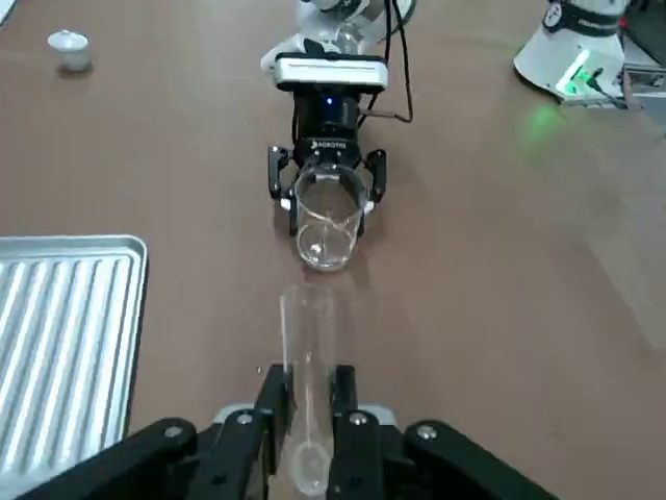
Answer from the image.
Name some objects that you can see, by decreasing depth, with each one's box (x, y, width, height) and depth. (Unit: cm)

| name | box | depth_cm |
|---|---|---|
| small white cup | [48, 30, 43, 42] | 58.8 |
| silver metal tray | [0, 235, 147, 265] | 39.8 |

